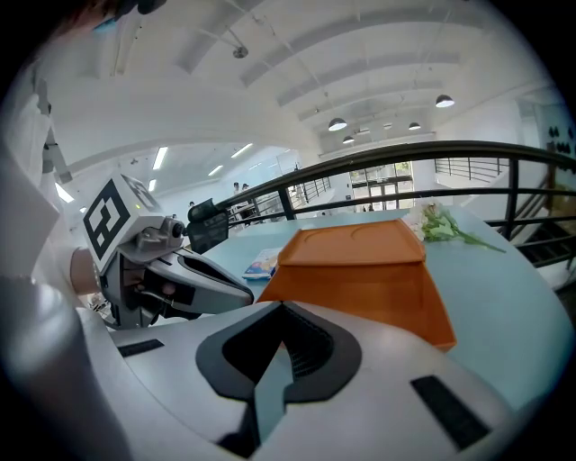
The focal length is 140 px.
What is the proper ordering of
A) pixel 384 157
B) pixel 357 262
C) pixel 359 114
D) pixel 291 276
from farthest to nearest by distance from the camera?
1. pixel 359 114
2. pixel 384 157
3. pixel 291 276
4. pixel 357 262

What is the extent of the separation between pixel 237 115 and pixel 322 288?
3.55 meters

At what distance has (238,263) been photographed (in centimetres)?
44.7

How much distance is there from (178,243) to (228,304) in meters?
0.10

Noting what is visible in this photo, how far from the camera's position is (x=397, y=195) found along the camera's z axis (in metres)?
0.55

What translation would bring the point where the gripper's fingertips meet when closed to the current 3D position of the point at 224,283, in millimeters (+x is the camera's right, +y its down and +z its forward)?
(-55, -3, 18)

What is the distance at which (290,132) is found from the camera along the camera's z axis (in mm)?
3674

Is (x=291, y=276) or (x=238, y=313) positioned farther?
(x=291, y=276)

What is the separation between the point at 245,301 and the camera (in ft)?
0.39

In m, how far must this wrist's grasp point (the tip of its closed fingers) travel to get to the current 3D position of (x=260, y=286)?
0.21

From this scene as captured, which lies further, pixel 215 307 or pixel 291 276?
pixel 291 276

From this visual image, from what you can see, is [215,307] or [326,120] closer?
[215,307]

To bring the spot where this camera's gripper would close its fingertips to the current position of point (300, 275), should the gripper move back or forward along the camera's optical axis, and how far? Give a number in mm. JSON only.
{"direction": "forward", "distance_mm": 139}

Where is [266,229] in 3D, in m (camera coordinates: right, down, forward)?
(-0.109, -0.021, 0.736)

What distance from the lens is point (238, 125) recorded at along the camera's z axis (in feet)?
8.07

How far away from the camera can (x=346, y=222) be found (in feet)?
1.62

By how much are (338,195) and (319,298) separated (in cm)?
566.9

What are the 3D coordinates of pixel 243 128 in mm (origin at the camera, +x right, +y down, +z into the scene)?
(-993, -2402, 2576)

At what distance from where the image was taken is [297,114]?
3.39m

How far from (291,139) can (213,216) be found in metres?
3.98

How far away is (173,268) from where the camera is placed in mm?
99

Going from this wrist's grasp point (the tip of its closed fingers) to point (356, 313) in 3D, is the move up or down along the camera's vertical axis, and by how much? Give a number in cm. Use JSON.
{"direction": "down", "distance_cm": 6.8}

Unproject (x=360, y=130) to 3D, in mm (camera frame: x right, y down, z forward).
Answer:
(2431, -3398, 3510)

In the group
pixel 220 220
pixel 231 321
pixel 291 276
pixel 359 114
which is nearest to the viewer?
pixel 231 321

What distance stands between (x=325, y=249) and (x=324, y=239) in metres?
0.04

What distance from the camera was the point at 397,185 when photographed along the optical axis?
3.93 meters
